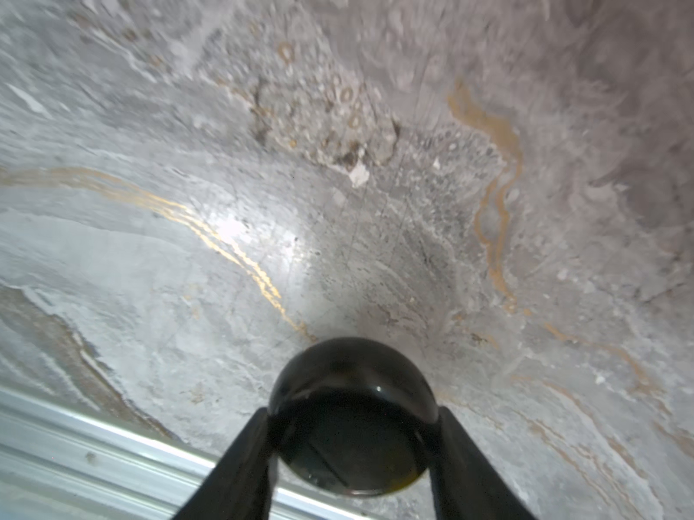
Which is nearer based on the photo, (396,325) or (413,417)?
(413,417)

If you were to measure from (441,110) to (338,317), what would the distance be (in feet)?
0.249

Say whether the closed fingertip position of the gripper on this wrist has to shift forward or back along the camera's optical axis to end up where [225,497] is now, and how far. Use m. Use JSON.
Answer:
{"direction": "back", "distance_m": 0.034}

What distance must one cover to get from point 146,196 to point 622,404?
0.645 feet

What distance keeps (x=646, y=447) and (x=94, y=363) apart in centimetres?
24.2

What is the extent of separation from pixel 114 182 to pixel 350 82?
0.292 feet

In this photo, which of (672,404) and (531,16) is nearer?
(531,16)

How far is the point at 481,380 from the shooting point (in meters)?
0.117

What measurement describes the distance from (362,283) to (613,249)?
8.5cm

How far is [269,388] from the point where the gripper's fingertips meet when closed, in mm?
50

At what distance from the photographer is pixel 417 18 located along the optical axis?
0.080 m

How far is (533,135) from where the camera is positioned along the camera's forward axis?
0.086 metres

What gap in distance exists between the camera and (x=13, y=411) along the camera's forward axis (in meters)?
0.152

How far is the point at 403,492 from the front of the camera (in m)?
0.141

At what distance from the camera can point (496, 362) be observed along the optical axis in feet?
0.372

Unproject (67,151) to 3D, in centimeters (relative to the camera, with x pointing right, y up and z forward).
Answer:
(-9.7, 3.5, 10.3)

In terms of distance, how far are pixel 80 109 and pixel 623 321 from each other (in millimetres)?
200

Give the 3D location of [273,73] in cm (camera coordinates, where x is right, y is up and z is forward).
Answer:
(-2.2, 5.3, 8.8)

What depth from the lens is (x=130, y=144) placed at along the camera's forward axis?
10.0cm

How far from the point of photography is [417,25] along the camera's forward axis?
0.264 ft

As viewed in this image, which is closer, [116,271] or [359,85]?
[359,85]

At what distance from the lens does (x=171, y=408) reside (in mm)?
140

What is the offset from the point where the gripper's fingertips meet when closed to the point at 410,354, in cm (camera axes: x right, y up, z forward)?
(2.2, 1.4, 2.0)

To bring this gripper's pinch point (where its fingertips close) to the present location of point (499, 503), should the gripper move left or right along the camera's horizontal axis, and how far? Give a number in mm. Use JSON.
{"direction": "right", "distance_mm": 27}

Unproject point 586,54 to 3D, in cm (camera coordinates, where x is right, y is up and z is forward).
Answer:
(6.7, 5.3, 7.8)
